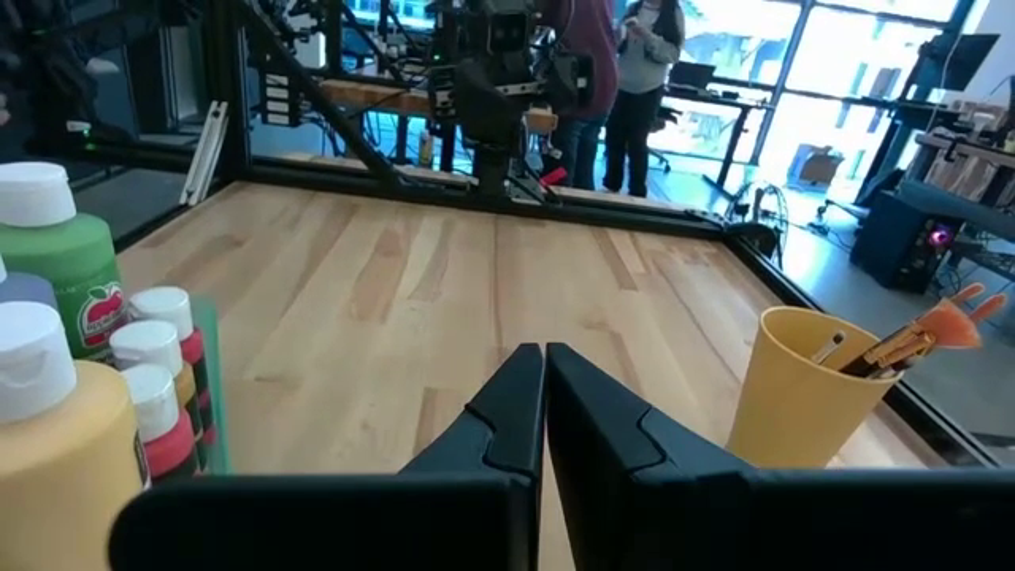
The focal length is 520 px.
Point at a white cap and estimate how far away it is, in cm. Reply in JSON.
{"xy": [37, 364], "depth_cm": 13.3}
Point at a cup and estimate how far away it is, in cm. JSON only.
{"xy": [804, 405], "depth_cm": 30.1}
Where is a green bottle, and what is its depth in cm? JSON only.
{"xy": [54, 238], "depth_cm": 22.8}
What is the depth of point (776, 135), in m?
4.449
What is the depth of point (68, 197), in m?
0.237
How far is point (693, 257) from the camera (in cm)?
71.5
